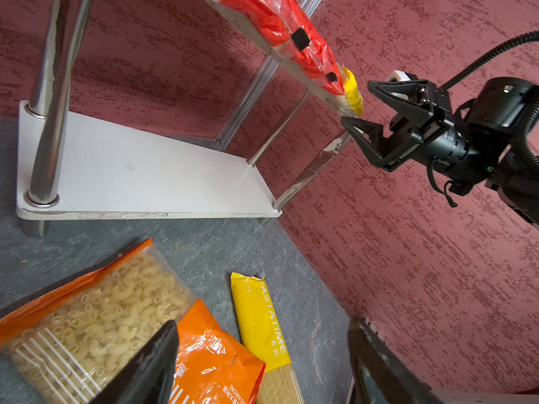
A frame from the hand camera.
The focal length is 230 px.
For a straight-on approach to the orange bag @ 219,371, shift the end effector 5.5 centimeters left and 23.2 centimeters down.
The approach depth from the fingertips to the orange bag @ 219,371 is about 11.2 centimeters.
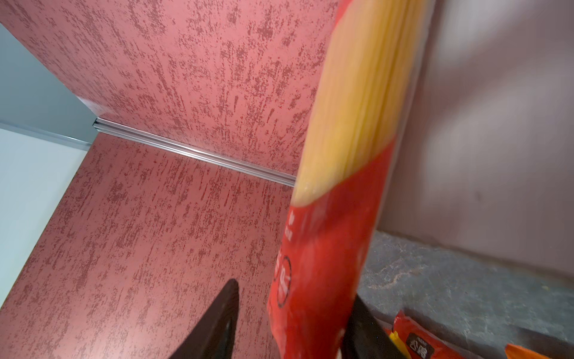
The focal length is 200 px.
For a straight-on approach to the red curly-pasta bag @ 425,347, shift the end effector 24.8 centimeters right and 31.9 centimeters down.
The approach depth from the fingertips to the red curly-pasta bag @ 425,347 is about 12.1 centimeters.
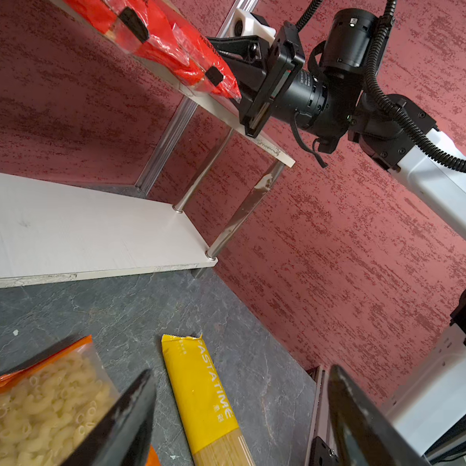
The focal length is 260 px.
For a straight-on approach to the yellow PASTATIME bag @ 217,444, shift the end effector 3.1 centimeters left and 31.7 centimeters down.
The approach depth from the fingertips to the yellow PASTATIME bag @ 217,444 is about 13.8 centimeters.
